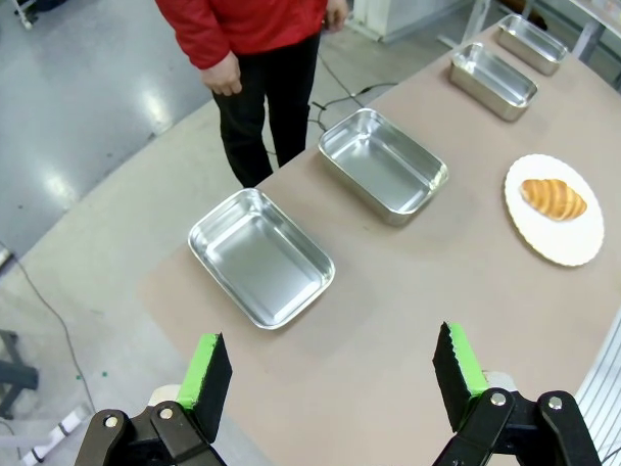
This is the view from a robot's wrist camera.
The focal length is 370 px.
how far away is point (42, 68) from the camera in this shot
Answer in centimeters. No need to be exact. Its depth is about 217 centimeters.
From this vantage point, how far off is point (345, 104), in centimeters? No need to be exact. It's about 186 centimeters away.
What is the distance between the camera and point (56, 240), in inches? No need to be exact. It's roughly 62 inches from the lens.
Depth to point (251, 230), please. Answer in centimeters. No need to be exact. 55 centimeters.
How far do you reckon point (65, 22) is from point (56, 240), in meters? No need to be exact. Approximately 2.36 meters.
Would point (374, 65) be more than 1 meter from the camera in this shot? Yes
